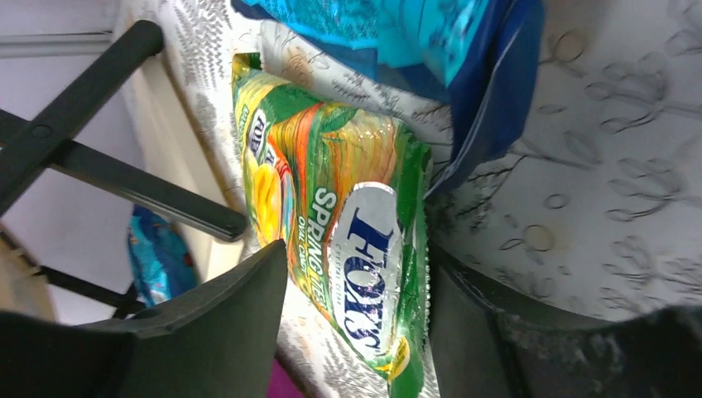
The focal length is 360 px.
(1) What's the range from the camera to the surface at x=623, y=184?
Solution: 8.8cm.
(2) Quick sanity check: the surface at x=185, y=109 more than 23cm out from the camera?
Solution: Yes.
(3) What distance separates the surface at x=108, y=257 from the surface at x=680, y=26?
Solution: 84.3cm.
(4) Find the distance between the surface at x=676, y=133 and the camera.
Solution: 7.8cm.
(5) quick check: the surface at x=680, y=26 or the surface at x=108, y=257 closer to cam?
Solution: The surface at x=680, y=26.
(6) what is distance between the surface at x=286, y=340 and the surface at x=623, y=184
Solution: 30.6cm.
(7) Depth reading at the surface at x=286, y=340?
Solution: 33.1cm.
